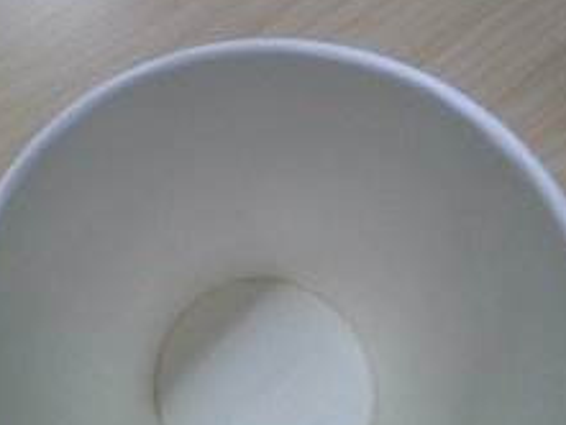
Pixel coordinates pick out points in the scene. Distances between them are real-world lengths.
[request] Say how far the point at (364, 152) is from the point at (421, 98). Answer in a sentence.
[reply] The distance is about 13mm.
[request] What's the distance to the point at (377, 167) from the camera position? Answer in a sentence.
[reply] That's 92mm.
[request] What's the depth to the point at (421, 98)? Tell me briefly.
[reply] Roughly 82mm from the viewpoint.
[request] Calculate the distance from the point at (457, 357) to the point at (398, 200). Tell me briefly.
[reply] Around 25mm.
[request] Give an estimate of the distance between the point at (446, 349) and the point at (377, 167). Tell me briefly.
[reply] Around 30mm, point to point.
